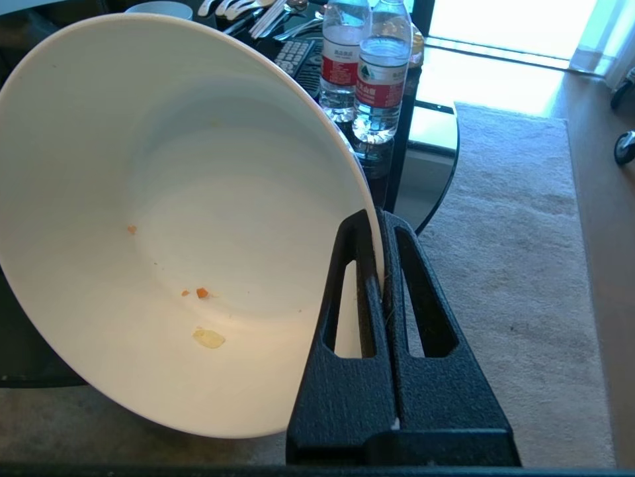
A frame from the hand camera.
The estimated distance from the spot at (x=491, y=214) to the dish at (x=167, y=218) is 112.5 centimetres.
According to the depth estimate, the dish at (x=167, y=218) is 17.9 centimetres from the camera.
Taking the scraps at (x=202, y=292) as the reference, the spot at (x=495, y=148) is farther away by 118.6 centimetres.
